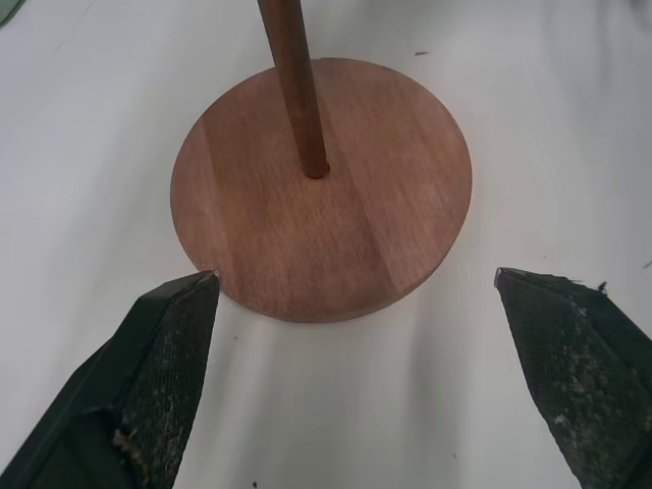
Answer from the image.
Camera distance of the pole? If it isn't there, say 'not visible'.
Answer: 13.3 cm
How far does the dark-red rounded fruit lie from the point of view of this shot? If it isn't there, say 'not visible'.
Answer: not visible
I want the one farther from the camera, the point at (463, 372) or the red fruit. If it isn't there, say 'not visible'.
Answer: not visible
